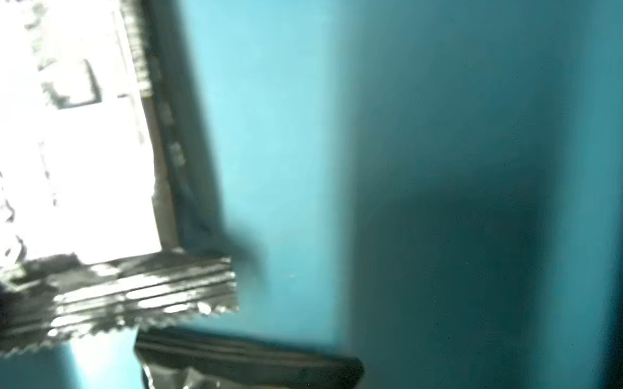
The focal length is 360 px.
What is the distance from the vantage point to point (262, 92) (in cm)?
8.2

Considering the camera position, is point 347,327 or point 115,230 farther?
point 347,327

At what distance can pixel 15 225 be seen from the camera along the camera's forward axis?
0.201 ft

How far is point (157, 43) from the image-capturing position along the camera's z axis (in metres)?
0.073

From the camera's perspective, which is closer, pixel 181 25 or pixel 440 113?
pixel 181 25

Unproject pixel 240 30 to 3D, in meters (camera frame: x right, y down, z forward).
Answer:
(-0.016, -0.033, 0.078)

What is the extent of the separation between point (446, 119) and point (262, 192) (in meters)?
0.047

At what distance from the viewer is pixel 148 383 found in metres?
0.078

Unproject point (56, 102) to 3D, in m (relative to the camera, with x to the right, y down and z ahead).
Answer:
(-0.049, -0.017, 0.061)

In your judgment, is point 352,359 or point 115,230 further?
point 352,359

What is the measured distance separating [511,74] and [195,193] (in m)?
0.079

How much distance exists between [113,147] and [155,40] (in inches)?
0.94

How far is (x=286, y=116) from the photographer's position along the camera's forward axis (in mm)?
84

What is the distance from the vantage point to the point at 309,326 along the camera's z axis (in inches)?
3.76

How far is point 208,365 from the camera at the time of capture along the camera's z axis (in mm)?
83

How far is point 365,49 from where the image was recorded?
87 millimetres

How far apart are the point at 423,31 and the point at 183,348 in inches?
3.54

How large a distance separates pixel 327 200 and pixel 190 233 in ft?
0.114

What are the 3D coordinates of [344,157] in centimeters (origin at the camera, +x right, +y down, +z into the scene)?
(0.7, -0.8, 9.1)

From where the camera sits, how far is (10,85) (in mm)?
59
